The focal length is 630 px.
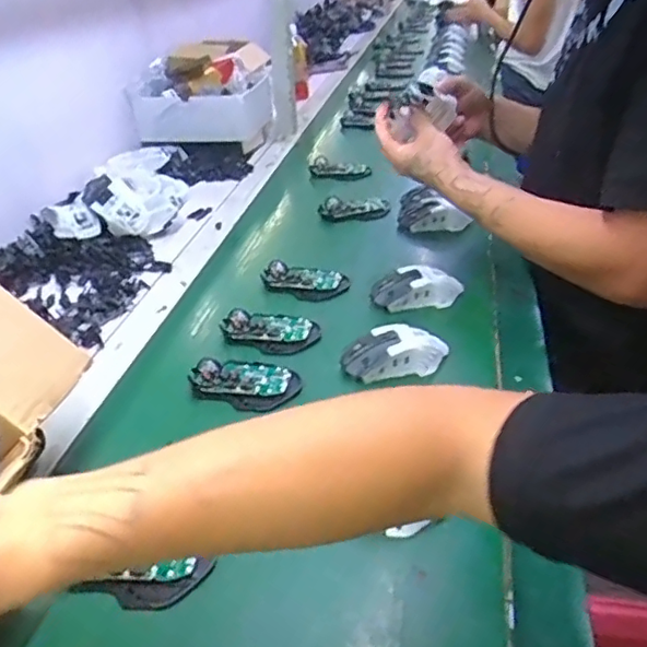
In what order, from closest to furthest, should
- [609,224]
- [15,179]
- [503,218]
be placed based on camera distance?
[609,224]
[503,218]
[15,179]

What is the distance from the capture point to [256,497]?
0.302 m

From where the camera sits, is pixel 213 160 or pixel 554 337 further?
pixel 213 160

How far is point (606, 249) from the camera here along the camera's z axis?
638 mm

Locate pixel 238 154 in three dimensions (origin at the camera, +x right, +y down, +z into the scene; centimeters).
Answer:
(-17.2, -34.3, 128.2)

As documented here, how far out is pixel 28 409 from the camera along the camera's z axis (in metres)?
0.419

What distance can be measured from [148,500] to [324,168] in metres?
0.959

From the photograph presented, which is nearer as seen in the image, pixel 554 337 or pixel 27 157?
pixel 554 337

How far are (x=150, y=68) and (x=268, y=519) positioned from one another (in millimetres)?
1137

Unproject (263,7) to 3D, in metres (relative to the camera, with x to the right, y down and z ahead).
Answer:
(-0.130, -0.689, 1.374)

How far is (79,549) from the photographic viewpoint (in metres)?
0.284

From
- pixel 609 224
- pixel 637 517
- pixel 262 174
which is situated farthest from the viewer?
pixel 262 174

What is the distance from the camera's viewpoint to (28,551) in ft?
0.913

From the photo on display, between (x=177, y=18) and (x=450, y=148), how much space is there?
1074 millimetres

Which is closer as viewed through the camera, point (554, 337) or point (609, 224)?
point (609, 224)

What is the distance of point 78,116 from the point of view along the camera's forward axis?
1.161 m

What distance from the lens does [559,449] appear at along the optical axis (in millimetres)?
285

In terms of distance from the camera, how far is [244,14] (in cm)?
143.6

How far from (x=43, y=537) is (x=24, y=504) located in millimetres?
25

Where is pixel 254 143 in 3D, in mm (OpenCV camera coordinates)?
(-146, -377, 1324)

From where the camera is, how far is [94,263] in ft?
2.984

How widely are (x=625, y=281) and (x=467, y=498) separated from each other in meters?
0.436

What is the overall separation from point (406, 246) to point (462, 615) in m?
0.610
